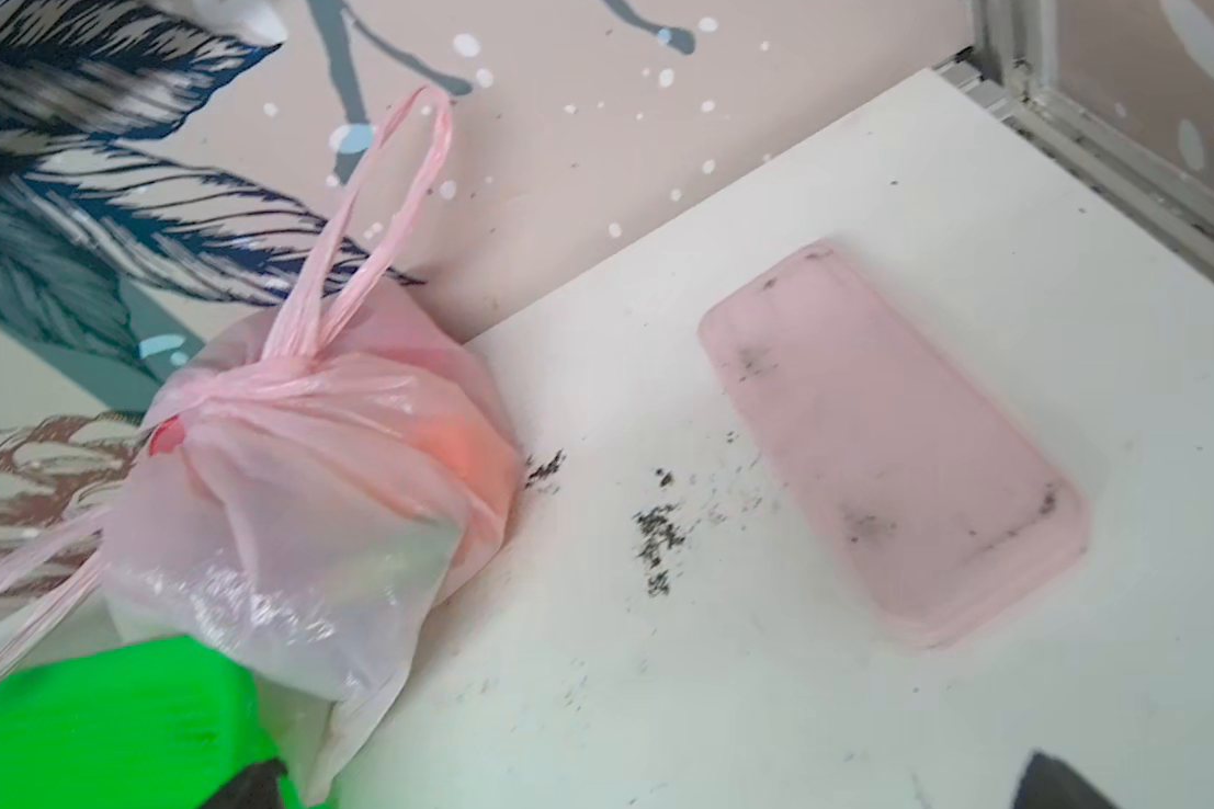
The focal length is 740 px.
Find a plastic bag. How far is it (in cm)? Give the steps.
Pixel: (310, 506)
Opposite edges: (138, 461), (390, 704)
Size in pixels = sqrt((390 - 138)^2 + (704 - 461)^2) = 350 px
Actual size ≈ 16.1 cm
Distance from the camera = focal length * actual size / size in pixels = 740 * 16.1 / 350 = 34.0 cm
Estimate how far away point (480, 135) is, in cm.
47.1
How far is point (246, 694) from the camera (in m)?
0.311
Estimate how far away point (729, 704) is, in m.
0.315
